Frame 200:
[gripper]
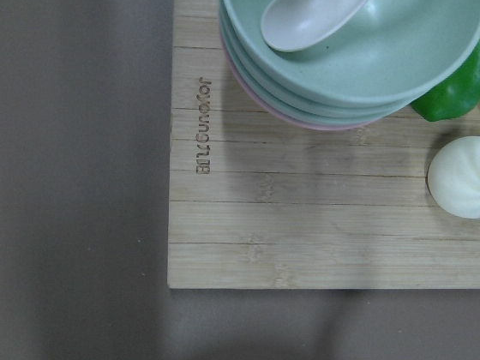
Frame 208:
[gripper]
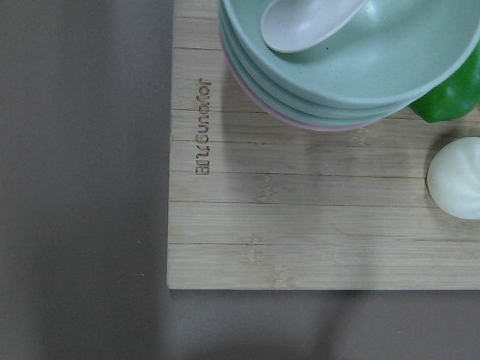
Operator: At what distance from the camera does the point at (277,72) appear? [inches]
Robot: Approximately 7.1 inches.
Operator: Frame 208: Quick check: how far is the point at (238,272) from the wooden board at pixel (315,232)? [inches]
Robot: About 2.5 inches, straight-line.
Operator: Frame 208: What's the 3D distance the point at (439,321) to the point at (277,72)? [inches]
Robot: Roughly 10.0 inches.
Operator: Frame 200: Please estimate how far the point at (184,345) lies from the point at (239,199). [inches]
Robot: Approximately 4.7 inches.
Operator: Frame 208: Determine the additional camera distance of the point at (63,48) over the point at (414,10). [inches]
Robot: 2.7 inches.
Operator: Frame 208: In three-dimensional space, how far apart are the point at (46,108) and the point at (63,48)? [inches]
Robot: Around 1.8 inches.
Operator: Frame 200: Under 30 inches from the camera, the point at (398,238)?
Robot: yes
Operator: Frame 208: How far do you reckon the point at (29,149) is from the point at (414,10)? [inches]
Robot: It's about 11.0 inches.
